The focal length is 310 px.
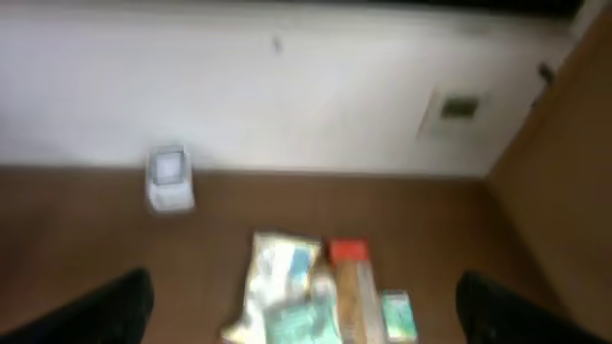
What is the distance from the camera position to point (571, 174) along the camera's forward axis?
0.61 metres

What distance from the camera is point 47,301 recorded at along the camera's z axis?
0.55 meters

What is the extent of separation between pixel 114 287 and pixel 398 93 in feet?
2.22

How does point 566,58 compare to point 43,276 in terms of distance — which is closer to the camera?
point 43,276

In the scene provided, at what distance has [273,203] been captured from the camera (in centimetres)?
75.3

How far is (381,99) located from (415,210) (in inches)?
11.31

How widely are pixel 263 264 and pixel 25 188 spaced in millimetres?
619

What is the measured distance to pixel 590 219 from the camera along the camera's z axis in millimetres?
571

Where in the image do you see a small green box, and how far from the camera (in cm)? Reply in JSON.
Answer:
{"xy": [397, 315], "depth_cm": 53.6}

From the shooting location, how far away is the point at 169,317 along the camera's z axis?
540 millimetres

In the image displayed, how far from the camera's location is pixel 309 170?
0.82m

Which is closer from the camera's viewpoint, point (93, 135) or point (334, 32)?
point (334, 32)

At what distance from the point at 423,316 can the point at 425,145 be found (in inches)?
15.86

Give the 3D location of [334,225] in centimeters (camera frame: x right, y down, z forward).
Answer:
(7.1, 12.5, 71.6)

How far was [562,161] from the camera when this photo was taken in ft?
2.07

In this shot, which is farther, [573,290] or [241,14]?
[573,290]

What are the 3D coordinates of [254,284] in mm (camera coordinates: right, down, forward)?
(-87, 204, 557)

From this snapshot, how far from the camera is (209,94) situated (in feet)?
2.16

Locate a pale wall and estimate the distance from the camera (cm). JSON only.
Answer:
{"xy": [306, 86], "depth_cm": 65.6}
